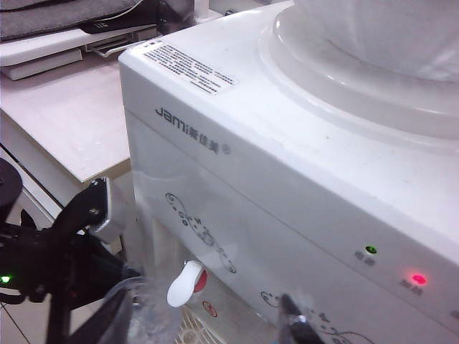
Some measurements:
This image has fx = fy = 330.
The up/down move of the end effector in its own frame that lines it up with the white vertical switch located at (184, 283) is 15.0 cm down.
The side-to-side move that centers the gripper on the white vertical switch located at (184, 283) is 3.6 cm to the left.
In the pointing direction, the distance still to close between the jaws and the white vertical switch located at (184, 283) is 12.8 cm.
